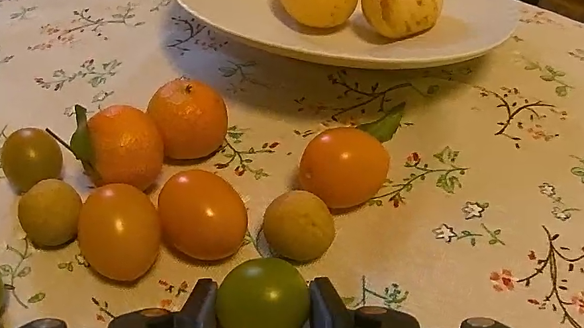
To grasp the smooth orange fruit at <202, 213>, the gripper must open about 3.2 centimetres.
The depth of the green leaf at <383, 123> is 23.4 centimetres.
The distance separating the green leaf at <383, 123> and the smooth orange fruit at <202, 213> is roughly 10.9 centimetres.
